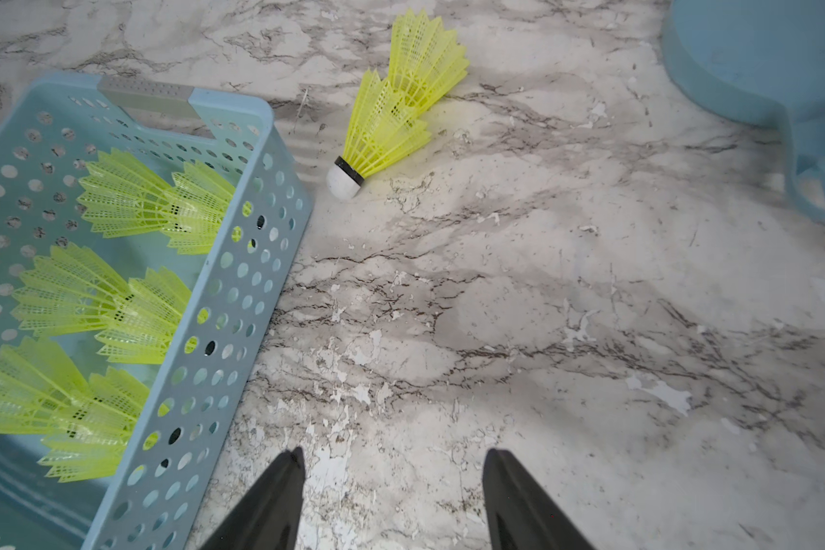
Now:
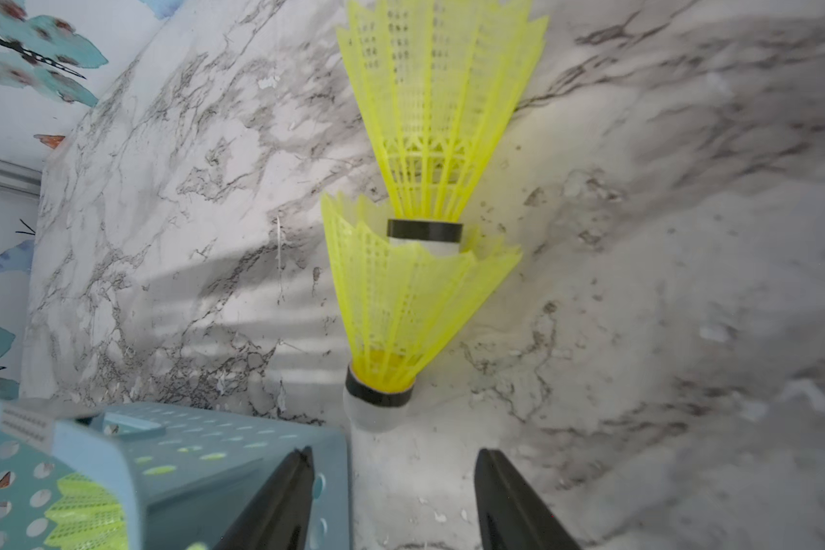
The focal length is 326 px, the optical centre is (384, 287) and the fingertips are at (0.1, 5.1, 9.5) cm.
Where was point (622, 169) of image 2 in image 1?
[475, 134]
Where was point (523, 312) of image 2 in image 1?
[421, 173]
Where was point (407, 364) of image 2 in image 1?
[370, 160]
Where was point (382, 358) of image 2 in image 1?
[361, 149]
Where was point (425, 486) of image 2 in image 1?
[348, 234]
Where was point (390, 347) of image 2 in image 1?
[369, 143]
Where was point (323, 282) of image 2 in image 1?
[326, 132]
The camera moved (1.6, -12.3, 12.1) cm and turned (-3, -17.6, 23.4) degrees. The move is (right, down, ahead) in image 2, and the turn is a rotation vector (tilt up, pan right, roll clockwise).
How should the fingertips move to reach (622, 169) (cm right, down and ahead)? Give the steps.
Match in image 1: (475, 134)
Lens distortion: small, but non-square pixels can throw off triangulation
Estimated depth ≈ 10.1 cm
Right of the camera ≈ 7.4 cm
Down from the camera ≈ -3.4 cm
Offset = (right, down, depth) − fingertips = (7.4, -3.4, 10.1) − (0.1, 5.1, 9.5) = (7.3, -8.5, 0.6) cm
Between the fingers? no
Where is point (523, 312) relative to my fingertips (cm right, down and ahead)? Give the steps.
Match in image 1: (421, 173)
Lens distortion: small, but non-square pixels can throw off triangulation
Estimated depth ≈ 11.2 cm
Right of the camera = (x − centre x) × depth / focal length = (523 − 384) × 11.2 / 326 = 4.8 cm
Down from the camera = (y − centre y) × depth / focal length = (312 − 287) × 11.2 / 326 = 0.9 cm
Offset = (right, down, depth) − fingertips = (4.8, 0.9, 11.2) − (0.1, 5.1, 9.5) = (4.7, -4.2, 1.7) cm
Between the fingers? no
